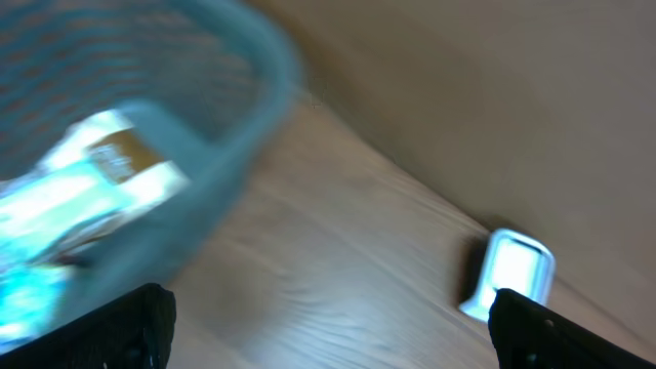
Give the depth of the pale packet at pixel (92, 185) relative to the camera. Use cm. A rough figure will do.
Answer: About 39 cm.
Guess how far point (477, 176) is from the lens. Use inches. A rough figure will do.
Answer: About 20 in.
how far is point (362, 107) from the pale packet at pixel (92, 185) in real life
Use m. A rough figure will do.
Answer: About 0.38 m.
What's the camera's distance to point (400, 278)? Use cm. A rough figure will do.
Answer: About 51 cm.
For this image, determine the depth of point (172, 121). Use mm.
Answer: About 491 mm.
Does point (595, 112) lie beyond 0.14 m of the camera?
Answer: Yep.
